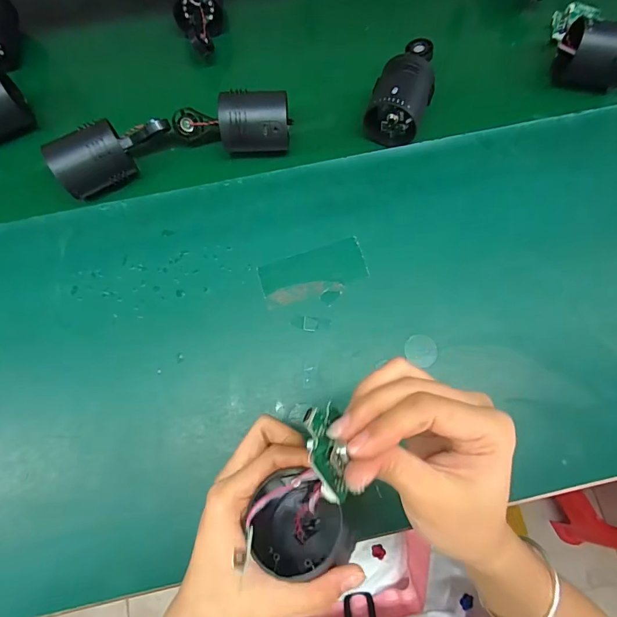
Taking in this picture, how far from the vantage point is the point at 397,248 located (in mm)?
382

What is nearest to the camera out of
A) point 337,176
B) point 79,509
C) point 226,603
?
point 226,603

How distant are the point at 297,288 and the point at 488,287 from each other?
18.3 centimetres

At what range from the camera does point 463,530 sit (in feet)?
0.616

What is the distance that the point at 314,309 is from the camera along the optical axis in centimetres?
35.9

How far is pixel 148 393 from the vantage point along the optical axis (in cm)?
34.1

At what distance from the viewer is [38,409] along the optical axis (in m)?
0.337

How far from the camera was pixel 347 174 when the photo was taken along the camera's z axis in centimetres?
39.6

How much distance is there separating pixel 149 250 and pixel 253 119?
16.2 centimetres

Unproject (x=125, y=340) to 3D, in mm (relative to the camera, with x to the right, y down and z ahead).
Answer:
(-167, 29, 354)

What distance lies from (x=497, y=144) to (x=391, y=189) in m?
0.127

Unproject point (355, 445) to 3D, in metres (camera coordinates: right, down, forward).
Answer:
(0.021, 0.062, 0.174)

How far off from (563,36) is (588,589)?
115.4 centimetres

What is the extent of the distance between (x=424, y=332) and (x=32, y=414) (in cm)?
35.3

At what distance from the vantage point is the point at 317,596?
0.660 feet

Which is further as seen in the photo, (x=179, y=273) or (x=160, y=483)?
(x=179, y=273)

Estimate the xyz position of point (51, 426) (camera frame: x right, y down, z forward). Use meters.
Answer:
(-0.220, 0.101, 0.333)

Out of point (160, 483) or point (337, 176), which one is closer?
point (160, 483)

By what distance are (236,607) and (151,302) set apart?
25.1cm

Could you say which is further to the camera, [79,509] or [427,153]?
[427,153]

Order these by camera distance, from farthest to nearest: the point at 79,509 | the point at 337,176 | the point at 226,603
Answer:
the point at 337,176, the point at 79,509, the point at 226,603

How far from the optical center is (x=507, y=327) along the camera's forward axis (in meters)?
0.362

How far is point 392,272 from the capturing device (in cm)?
37.3
